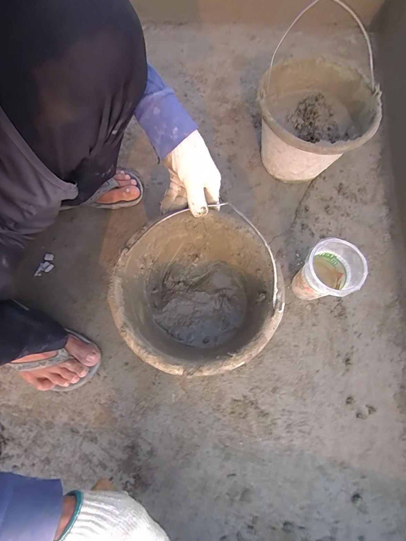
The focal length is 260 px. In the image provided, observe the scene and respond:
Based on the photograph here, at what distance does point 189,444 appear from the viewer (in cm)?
46.6

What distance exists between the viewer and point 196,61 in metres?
0.774

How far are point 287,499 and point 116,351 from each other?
394mm

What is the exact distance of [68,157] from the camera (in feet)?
1.029

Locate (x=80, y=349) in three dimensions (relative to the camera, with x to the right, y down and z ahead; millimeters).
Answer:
(-230, 148, 495)

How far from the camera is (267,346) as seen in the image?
0.520 metres

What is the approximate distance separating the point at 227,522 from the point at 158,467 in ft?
0.456

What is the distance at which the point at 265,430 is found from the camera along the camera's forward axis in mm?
474

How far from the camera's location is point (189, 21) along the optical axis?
0.828 metres

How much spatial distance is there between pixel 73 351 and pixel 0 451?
0.650 ft

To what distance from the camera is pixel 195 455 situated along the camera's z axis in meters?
0.461

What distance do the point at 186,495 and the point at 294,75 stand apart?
86.9cm

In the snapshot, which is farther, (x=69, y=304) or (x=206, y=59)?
(x=206, y=59)

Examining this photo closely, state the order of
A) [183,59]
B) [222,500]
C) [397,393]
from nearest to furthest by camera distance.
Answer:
[222,500] < [397,393] < [183,59]

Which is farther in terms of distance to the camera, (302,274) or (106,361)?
(106,361)

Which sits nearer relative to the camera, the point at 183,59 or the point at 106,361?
the point at 106,361

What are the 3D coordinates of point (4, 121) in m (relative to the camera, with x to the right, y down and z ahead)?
(-0.203, -0.153, 0.268)

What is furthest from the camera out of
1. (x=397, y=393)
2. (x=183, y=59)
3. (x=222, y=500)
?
(x=183, y=59)

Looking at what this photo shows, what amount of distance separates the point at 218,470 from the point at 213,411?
9.2 cm

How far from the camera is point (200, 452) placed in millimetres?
462

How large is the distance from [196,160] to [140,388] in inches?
16.48

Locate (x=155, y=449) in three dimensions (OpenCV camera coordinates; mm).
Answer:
(-84, 316, 464)

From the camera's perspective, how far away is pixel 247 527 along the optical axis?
426mm
